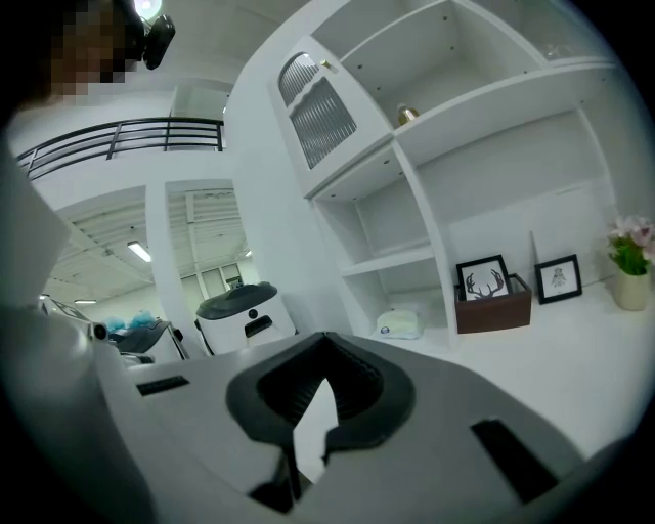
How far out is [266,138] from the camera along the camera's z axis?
3.177ft

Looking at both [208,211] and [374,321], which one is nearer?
[374,321]

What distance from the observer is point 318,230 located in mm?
470

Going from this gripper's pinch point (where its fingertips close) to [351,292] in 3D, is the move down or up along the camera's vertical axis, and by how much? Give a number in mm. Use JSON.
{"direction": "down", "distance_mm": 45}

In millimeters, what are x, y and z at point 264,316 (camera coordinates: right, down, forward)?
(-365, 318, 811)

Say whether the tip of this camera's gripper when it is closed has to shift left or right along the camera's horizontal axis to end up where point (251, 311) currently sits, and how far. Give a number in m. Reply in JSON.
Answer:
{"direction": "left", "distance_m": 0.416}

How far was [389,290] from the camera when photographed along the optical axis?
61.6 cm

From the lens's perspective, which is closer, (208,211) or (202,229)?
(208,211)

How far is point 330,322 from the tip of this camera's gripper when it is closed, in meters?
0.885

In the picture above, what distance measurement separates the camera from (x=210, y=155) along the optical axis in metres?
1.401

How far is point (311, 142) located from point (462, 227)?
1.745 feet

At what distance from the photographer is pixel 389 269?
0.596 metres

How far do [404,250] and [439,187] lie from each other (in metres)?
0.247

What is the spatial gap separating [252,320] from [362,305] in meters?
0.617

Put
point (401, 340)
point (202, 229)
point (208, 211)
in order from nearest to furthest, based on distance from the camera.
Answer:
point (401, 340) < point (208, 211) < point (202, 229)

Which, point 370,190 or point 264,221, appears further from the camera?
point 264,221

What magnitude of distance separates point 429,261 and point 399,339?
0.284 m

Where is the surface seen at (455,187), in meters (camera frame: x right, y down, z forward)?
(0.399, -0.229, 0.381)

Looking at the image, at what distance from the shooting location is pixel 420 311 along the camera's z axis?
49.7 cm

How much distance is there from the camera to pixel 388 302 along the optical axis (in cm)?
61.3

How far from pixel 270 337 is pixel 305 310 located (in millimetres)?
340

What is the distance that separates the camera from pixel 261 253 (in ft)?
4.571

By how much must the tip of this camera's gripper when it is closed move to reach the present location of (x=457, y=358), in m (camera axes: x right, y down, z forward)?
(0.302, 0.172, 0.151)

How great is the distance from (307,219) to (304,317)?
2.353 feet

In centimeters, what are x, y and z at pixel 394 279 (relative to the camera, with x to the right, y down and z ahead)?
(26.2, 7.8, 59.1)

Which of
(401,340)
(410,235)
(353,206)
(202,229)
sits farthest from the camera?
(202,229)

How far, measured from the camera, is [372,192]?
552mm
